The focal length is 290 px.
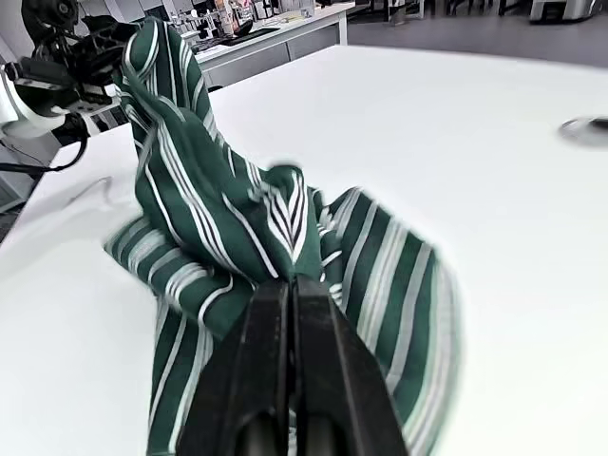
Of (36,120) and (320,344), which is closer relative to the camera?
(320,344)

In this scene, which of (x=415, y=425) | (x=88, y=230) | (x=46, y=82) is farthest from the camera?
(x=88, y=230)

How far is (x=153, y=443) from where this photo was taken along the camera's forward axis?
5.43 inches

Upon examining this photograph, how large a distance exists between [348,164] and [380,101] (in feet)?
0.533

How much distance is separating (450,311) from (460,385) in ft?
0.117

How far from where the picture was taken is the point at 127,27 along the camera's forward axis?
0.795ft

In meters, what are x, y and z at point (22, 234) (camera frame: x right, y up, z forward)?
(-0.342, 0.017, 0.350)

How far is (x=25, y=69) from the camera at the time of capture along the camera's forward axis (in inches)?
8.61

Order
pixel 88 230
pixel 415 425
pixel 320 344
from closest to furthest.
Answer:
pixel 320 344, pixel 415 425, pixel 88 230

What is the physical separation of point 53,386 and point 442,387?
0.742ft

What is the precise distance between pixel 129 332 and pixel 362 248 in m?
0.161

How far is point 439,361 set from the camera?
13.3 cm

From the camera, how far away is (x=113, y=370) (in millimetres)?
174

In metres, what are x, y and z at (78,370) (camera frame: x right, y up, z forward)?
(-0.142, -0.078, 0.183)

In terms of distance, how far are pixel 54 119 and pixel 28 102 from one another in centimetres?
2.6

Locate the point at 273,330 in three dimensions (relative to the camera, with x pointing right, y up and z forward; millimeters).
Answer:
(-7, -19, 66)

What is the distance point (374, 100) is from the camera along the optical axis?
1.293 ft

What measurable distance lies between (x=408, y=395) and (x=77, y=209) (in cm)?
42.4

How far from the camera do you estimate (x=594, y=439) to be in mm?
105

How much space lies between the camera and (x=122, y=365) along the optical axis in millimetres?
175

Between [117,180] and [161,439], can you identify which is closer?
[161,439]

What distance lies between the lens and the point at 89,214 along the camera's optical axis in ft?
1.133

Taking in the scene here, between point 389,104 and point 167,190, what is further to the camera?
point 389,104
